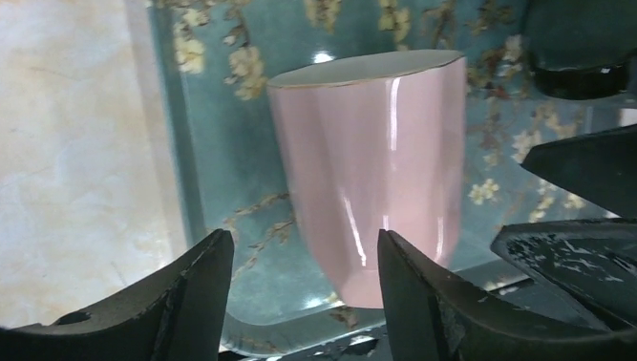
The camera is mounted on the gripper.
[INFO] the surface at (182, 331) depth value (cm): 8.7
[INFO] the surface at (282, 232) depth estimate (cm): 23.4
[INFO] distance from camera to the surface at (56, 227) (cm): 19.2
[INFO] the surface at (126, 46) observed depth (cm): 18.7
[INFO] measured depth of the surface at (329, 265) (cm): 18.3
